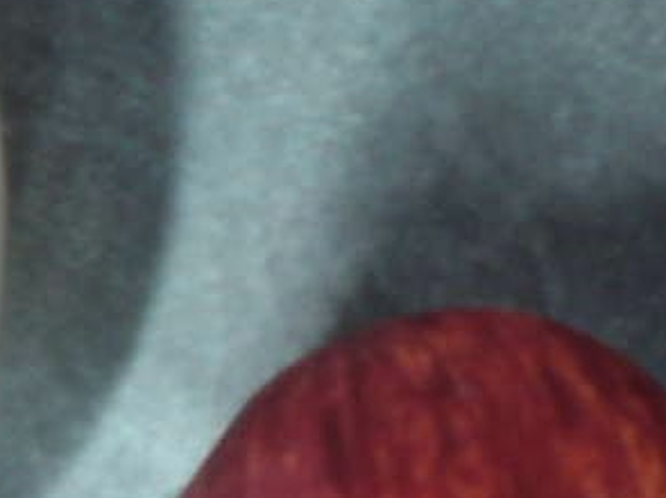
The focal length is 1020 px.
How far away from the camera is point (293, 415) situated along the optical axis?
0.298 feet

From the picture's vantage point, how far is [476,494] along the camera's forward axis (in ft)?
0.253

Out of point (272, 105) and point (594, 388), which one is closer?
point (594, 388)

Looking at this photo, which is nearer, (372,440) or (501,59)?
(372,440)

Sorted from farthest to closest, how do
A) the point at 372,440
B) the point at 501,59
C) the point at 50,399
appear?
the point at 50,399 > the point at 501,59 > the point at 372,440

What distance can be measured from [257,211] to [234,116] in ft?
0.043

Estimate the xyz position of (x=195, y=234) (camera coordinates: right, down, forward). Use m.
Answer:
(-0.019, -0.002, 0.146)

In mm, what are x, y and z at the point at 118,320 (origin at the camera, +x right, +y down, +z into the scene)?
(-30, 10, 152)

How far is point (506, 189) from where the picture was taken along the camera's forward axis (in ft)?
0.440

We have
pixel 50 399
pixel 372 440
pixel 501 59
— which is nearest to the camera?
pixel 372 440

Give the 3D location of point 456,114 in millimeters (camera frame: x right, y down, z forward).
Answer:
(16, -18, 134)

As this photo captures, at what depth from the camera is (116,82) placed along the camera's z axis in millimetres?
145

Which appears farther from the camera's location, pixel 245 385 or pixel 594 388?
pixel 245 385

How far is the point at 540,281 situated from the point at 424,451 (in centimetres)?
5.9

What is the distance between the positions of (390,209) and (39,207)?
0.050 metres

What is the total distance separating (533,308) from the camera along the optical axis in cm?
13.6

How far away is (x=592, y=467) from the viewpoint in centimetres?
7.9

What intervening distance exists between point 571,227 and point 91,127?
67mm

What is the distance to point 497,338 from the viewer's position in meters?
0.095

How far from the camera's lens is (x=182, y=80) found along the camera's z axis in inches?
5.60

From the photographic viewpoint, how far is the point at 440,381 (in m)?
0.089

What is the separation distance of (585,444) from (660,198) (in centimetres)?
5.8
